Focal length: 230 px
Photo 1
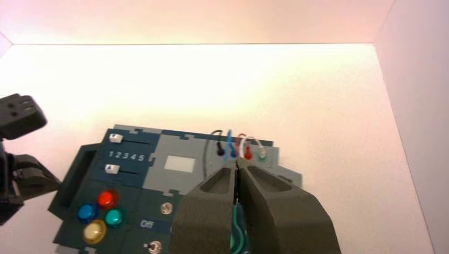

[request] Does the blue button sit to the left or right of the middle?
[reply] left
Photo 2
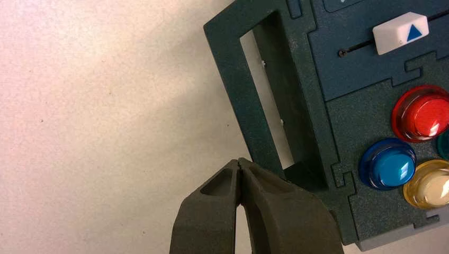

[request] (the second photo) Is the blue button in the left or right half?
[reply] right
